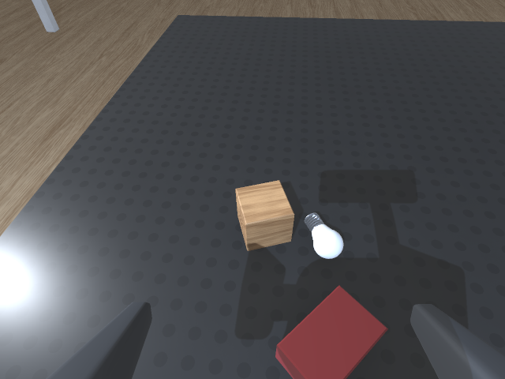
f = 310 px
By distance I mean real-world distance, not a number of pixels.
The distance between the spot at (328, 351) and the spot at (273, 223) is 9.7 cm.
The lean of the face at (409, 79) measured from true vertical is 90°.
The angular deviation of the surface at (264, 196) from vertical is 90°.
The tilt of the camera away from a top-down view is 43°.
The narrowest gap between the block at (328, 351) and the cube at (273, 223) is 6.0 cm.
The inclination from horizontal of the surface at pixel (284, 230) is 90°.
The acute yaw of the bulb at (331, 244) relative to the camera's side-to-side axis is 68°.
